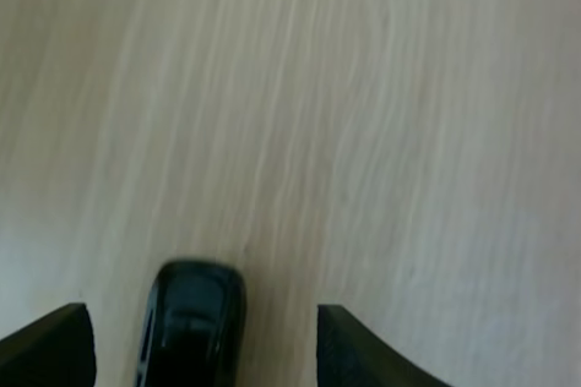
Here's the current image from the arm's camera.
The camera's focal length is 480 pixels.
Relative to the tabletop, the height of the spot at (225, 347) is 0.02 meters.
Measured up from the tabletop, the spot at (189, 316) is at 0.02 meters.
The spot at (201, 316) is 0.02 meters above the tabletop.
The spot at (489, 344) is 0.00 meters above the tabletop.
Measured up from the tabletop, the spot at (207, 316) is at 0.02 meters.
